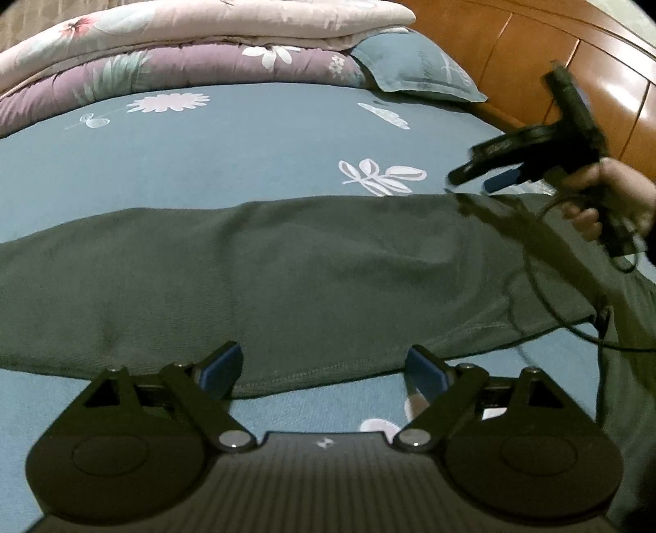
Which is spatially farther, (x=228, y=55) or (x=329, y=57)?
(x=329, y=57)

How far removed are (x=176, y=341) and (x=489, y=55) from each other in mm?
1141

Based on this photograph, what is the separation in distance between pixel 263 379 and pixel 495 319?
16.0cm

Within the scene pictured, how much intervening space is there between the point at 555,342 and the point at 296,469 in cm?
24.3

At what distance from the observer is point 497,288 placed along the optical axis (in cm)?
21.6

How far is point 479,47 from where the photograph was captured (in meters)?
0.724

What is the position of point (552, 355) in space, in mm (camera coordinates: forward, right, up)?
(184, 177, -62)

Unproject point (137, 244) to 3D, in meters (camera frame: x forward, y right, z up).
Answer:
(0.174, -0.124, 0.021)

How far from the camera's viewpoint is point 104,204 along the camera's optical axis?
8.01 inches

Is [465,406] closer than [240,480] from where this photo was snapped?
No

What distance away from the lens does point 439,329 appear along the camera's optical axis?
17.8 cm

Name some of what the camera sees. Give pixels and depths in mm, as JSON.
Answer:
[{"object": "stacked quilts", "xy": [184, 53], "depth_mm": 460}, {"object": "wooden headboard", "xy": [527, 67], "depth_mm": 622}, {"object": "teal sheet", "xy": [245, 156], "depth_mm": 296}, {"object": "pillow", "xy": [414, 69], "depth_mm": 631}, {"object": "dark green garment", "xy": [286, 279], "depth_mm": 184}]

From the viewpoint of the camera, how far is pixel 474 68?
0.772 meters

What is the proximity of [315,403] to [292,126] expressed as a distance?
0.365 meters

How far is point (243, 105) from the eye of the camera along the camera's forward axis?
428 millimetres

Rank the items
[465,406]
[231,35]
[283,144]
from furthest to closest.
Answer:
[231,35]
[283,144]
[465,406]

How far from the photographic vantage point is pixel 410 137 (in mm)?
451

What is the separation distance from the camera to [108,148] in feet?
0.896
